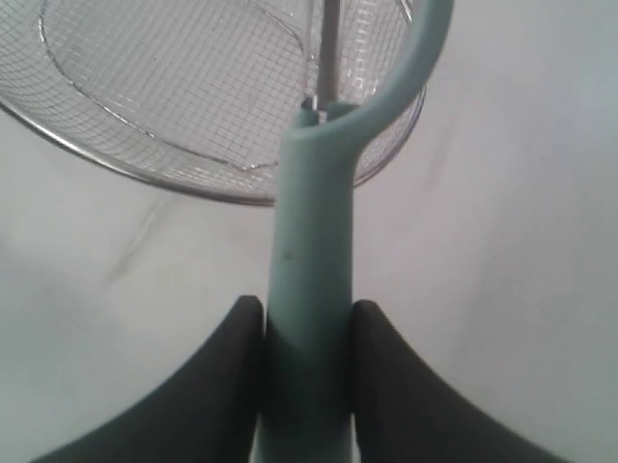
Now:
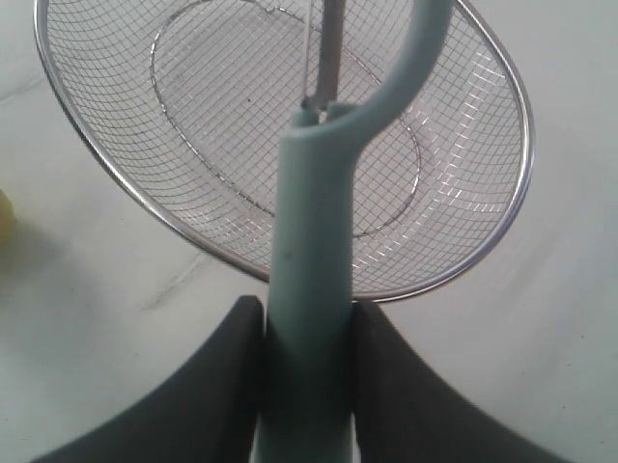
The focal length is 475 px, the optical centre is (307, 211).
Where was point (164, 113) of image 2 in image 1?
[72, 84]
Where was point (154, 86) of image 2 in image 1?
[53, 60]
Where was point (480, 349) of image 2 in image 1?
[417, 225]
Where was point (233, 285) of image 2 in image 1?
[192, 229]
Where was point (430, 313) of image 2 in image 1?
[371, 207]
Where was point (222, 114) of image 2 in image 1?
[133, 74]
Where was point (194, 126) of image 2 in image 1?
[107, 91]
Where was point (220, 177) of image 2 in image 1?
[149, 134]
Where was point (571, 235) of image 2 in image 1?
[461, 119]
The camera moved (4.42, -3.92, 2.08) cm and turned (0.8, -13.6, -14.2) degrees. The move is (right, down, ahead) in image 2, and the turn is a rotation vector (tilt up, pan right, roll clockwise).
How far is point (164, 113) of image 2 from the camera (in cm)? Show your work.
Match in image 1: (72, 84)
Lens distortion: small
Corrected for the turn = (72, 84) rotated by (-0.8, 13.6, 14.2) degrees = (233, 64)
Parallax in x = 233 - 164 = 69 px
Pixels from centre = 233 - 307 = -74 px
Depth = (focal length * move right - pixels from centre * move ahead) / parallax = (475 * 4.42 - (-74) * 2.08) / 69 = (2099.5 - (-153.92)) / 69 = 2253.42 / 69 = 32.7 cm
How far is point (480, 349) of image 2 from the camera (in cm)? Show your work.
Match in image 1: (417, 225)
Lens distortion: small
Corrected for the turn = (417, 225) rotated by (-0.8, 13.6, 14.2) degrees = (536, 277)
Parallax in y = 277 - 349 = -72 px
Pixels from centre = 277 - 211 = 66 px
Depth = (focal length * move down - pixels from centre * move ahead) / parallax = (475 * (-3.92) - 66 * 2.08) / (-72) = (-1862 - 137.28) / (-72) = -1999.28 / (-72) = 27.8 cm
